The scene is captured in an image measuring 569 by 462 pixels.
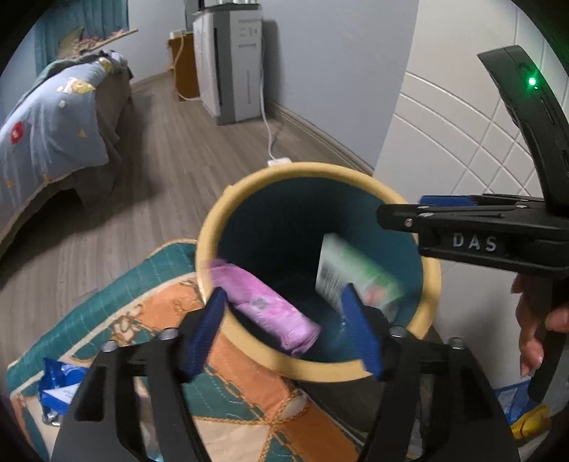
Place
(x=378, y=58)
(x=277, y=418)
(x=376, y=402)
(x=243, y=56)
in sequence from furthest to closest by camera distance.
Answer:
(x=243, y=56) > (x=378, y=58) > (x=376, y=402) > (x=277, y=418)

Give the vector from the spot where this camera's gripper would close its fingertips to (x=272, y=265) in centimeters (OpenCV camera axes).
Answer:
(-2.3, 1.9, 25.3)

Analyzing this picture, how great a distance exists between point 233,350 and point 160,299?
86 millimetres

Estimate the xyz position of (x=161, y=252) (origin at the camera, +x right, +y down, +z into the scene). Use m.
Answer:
(-0.139, 0.020, 0.219)

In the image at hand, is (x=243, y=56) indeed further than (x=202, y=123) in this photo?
No

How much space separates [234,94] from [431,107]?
0.854 metres

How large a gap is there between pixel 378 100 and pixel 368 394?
27.32 inches

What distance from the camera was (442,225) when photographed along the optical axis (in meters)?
0.078

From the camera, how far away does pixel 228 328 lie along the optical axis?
155mm

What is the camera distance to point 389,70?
384 mm

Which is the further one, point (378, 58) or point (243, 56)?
point (243, 56)

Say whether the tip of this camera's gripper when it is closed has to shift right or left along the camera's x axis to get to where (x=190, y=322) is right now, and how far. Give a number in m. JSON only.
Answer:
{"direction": "left", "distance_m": 0.040}

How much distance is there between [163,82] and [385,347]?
2875 millimetres

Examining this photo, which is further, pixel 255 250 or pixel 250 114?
pixel 250 114

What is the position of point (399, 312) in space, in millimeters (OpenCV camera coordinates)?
(127, 86, 208)

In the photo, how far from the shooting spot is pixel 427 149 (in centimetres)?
28.9

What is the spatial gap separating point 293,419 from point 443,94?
43.8 cm

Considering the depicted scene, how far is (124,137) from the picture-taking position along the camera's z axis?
0.897 metres

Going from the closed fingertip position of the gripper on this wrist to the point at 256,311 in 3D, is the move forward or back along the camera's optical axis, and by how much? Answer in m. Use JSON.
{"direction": "forward", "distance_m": 0.037}

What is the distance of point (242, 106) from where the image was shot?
0.885m

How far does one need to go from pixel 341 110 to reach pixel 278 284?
563 mm

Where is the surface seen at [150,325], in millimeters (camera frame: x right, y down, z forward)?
(-127, 86, 166)

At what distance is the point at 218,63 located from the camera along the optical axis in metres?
0.670

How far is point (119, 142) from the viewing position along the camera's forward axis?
2.838ft

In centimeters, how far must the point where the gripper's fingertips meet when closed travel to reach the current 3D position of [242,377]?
9.2

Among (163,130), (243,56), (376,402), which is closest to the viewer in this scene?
(376,402)

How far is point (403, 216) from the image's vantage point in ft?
0.412
